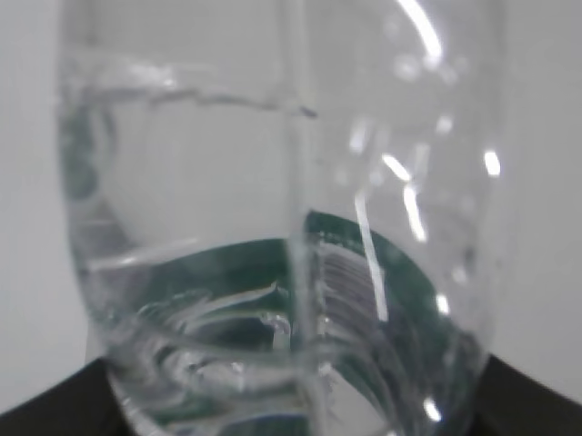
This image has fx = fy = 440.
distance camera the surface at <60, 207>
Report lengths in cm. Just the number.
41.6
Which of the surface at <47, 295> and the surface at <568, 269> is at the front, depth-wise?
surface at <568, 269>
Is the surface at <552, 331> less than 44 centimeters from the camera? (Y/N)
Y.
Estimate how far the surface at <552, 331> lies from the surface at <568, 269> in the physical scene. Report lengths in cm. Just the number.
4.7
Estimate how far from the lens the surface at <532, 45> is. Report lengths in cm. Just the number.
34.8
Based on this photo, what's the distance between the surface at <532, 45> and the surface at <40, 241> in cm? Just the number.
42.9
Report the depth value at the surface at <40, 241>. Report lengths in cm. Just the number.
38.2
